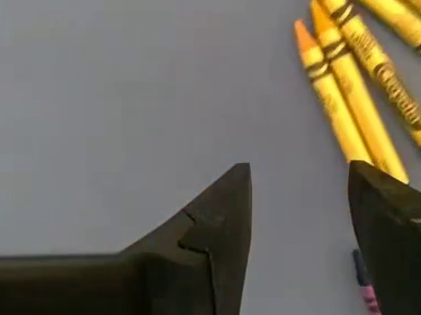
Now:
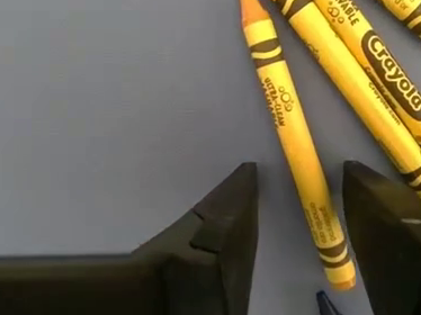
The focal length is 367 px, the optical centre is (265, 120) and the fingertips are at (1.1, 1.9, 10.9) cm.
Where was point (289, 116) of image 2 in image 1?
[336, 116]
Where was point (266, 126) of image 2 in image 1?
[320, 125]
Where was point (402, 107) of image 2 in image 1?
[402, 120]
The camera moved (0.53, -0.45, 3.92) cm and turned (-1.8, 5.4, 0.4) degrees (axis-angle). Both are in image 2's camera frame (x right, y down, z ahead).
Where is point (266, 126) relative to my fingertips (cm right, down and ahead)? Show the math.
Match in image 1: (320, 125)
Lens distortion: small, but the parallax is too slight for a reliable depth
Estimated depth ≈ 10.5 cm
Right of the camera = (x − centre x) × depth / focal length = (266 − 265) × 10.5 / 367 = 0.0 cm
Down from the camera = (y − centre y) × depth / focal length = (126 − 120) × 10.5 / 367 = 0.2 cm
Offset = (right, down, depth) − fingertips = (0.0, 0.2, 10.5) − (1.1, 1.9, 10.9) = (-1.1, -1.7, -0.4) cm
Between the fingers? maybe
